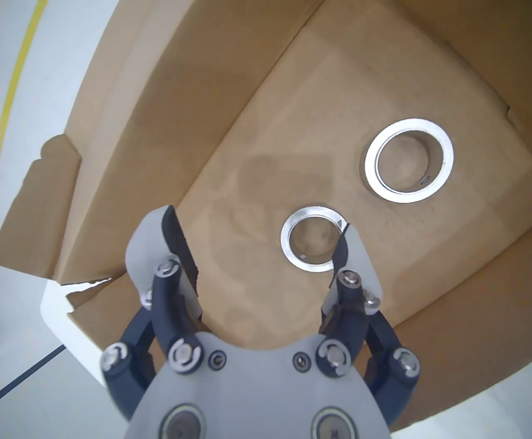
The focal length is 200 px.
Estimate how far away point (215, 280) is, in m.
0.186
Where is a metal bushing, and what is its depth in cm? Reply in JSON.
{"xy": [434, 139], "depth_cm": 10.8}
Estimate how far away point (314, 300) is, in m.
0.165
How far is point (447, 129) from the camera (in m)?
0.113
